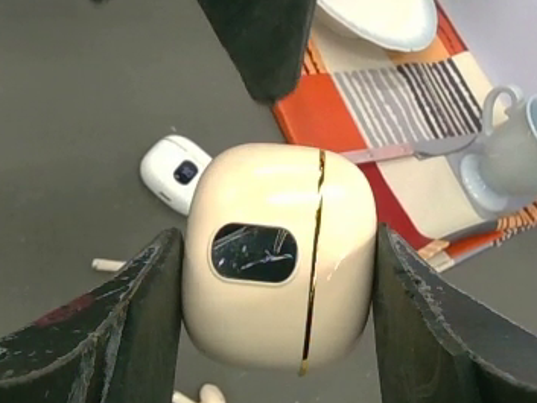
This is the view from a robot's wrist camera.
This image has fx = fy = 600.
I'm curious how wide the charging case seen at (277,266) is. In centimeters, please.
4.2 cm, roughly.
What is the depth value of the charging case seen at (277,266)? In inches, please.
The camera is 5.1 in from the charging case seen at (277,266).
